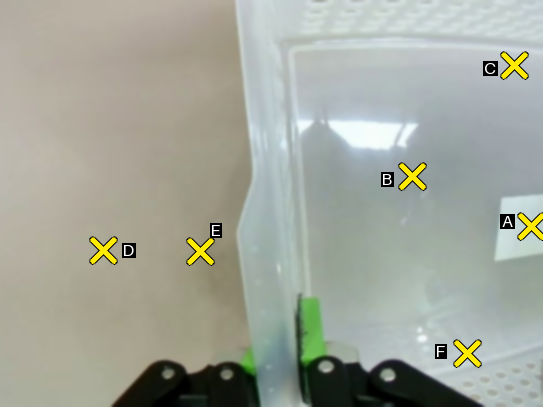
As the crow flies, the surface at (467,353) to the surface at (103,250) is 23 centimetres.
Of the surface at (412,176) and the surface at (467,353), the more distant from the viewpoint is the surface at (467,353).
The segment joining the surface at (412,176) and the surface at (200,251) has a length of 11 centimetres.
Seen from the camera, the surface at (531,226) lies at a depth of 19 centimetres.
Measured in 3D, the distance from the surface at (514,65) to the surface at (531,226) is 9 centimetres.
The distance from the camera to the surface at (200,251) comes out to 20 centimetres.
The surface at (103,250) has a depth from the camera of 20 centimetres.
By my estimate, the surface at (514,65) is 16 centimetres from the camera.
